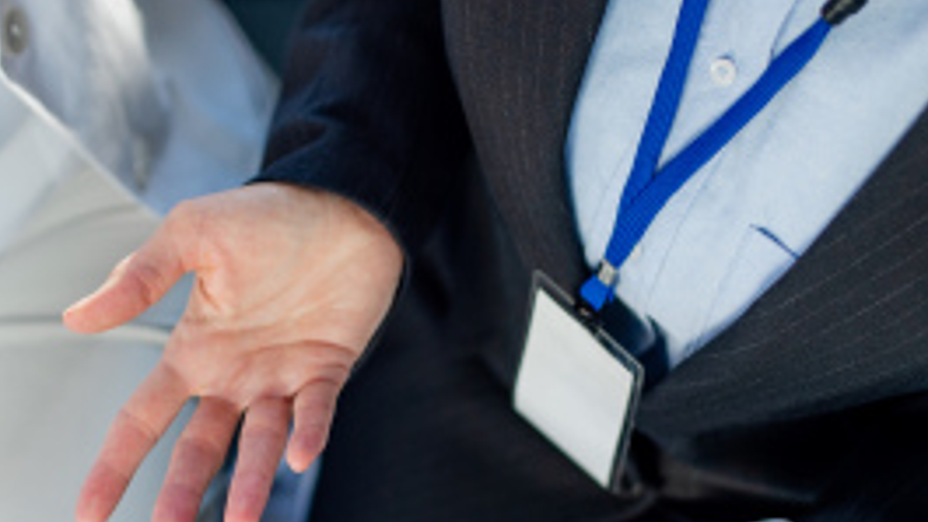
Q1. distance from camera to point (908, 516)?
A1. 58.6 centimetres

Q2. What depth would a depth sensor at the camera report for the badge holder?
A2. 63.0 centimetres

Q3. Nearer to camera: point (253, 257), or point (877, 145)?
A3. Point (877, 145)

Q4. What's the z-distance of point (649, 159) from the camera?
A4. 53.8 centimetres

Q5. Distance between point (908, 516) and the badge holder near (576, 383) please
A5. 13.4 centimetres

